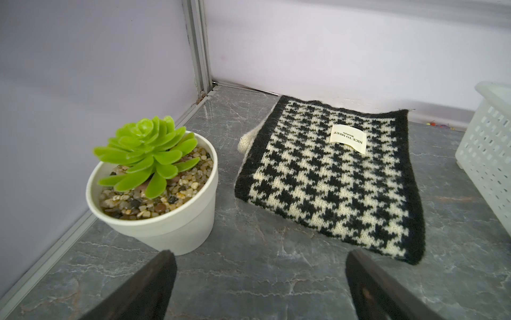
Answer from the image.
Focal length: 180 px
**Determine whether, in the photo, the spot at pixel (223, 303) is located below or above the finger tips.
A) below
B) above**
A

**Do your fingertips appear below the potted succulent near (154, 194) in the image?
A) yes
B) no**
A

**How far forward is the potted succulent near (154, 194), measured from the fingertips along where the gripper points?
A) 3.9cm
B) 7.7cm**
A

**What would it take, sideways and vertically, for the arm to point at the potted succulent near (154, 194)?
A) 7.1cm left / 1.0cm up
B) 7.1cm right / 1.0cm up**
A

